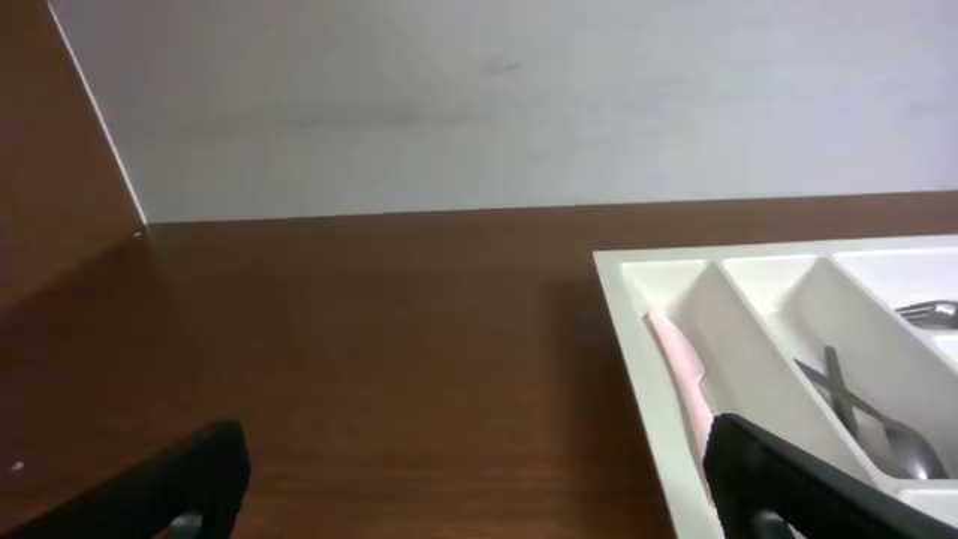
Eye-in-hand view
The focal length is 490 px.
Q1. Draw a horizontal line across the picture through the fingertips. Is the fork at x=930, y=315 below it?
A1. no

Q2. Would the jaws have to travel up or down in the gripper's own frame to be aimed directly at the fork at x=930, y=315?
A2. down

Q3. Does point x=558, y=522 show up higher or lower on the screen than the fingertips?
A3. lower

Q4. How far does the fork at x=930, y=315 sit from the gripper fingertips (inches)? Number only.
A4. 17.5

